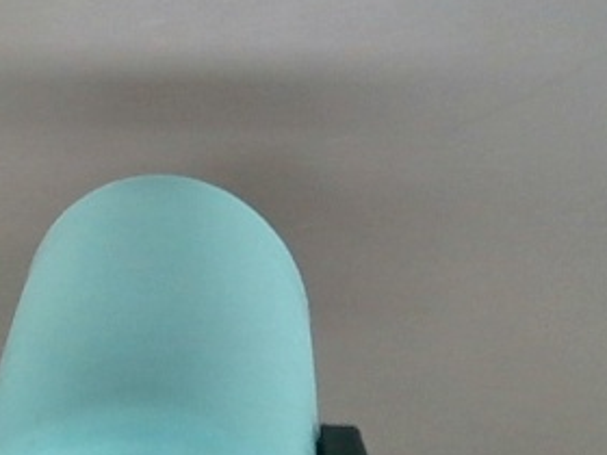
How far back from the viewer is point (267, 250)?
0.195 metres

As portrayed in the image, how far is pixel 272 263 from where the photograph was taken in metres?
0.191

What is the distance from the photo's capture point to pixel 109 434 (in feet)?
0.411

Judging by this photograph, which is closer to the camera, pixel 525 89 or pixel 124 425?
pixel 124 425

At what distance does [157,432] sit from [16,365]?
0.039 m

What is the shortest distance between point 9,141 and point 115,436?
11.05 inches

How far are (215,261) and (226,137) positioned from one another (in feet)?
0.695

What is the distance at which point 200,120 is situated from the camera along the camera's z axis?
14.92 inches

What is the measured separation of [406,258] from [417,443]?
0.096 metres

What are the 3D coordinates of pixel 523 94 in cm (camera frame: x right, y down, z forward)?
(9.8, -6.1, 38.8)

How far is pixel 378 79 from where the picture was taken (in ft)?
1.248

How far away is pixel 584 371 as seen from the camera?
0.428m

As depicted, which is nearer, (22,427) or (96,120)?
(22,427)

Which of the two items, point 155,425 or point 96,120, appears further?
point 96,120

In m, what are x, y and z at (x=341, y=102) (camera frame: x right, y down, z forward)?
(0.017, -0.057, 0.382)

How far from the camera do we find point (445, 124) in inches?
15.30

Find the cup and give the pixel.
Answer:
(152, 330)

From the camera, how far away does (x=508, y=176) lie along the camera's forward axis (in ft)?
1.305
